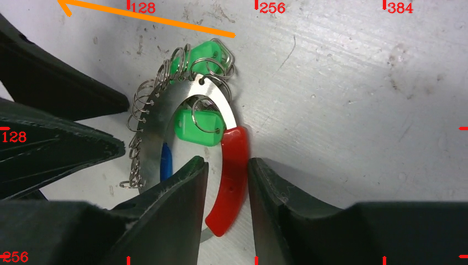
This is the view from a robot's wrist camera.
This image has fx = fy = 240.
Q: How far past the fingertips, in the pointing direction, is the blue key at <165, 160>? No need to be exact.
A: About 2 cm.
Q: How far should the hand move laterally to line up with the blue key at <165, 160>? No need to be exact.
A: Left 5 cm.
